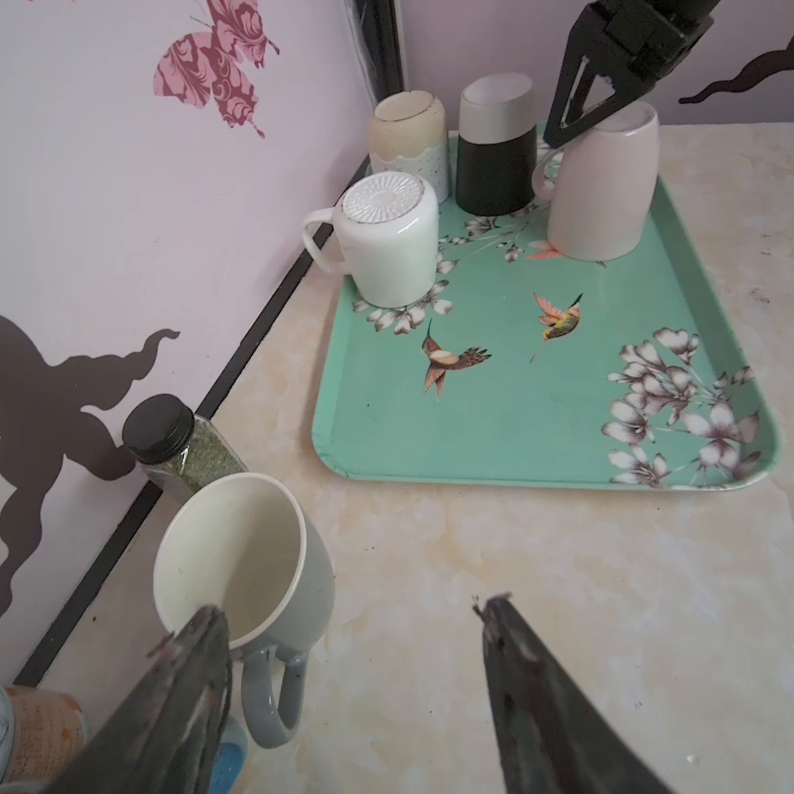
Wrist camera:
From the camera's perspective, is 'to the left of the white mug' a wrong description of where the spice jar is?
no
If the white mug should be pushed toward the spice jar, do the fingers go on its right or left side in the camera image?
right
